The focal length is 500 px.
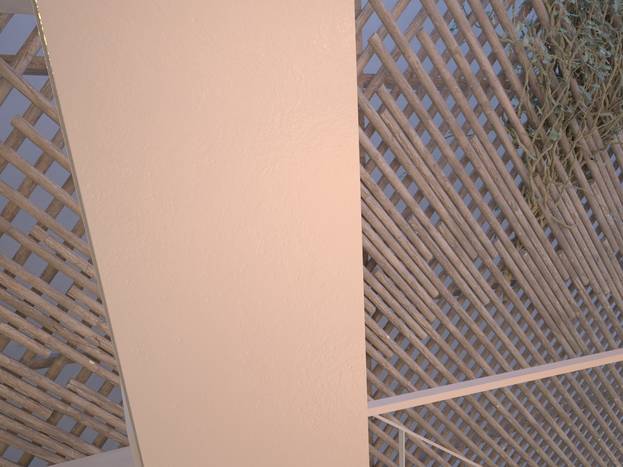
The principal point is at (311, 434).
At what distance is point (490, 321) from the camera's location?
2252 mm

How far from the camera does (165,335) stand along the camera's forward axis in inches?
10.8

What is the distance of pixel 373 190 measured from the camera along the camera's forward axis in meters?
1.79

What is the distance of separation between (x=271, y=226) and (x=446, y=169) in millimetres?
3737

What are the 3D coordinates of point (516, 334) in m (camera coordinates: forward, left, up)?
(2.38, -0.98, 0.48)

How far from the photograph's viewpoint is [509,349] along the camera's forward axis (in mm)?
2379

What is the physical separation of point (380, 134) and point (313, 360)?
1.76 metres

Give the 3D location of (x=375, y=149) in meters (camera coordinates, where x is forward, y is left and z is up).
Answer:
(1.74, -0.22, 0.99)

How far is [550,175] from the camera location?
2162 mm

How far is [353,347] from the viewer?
1.05ft

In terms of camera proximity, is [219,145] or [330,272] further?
[330,272]

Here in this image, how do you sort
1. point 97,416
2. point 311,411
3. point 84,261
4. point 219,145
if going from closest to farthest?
point 219,145
point 311,411
point 84,261
point 97,416

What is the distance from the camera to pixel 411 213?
196 centimetres

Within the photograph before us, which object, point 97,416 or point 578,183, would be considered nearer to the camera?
point 97,416

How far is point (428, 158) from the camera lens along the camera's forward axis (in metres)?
1.84

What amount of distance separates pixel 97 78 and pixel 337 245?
0.14 metres

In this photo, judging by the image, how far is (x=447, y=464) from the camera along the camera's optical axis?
7.95 feet

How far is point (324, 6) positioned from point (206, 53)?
66 millimetres

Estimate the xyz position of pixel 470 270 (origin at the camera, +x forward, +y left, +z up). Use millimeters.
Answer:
(2113, -671, 692)

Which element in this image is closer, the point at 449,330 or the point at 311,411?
the point at 311,411

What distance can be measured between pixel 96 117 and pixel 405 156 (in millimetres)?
1834

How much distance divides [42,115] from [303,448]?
309 cm

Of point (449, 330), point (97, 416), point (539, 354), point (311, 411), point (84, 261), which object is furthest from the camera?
point (539, 354)
